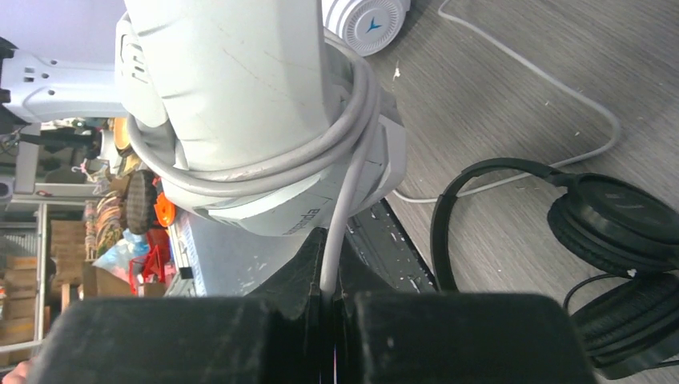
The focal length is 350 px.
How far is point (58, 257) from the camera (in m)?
2.949
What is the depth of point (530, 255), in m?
0.280
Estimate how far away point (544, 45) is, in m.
0.283
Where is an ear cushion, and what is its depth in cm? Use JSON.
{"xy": [640, 302], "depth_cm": 18.4}
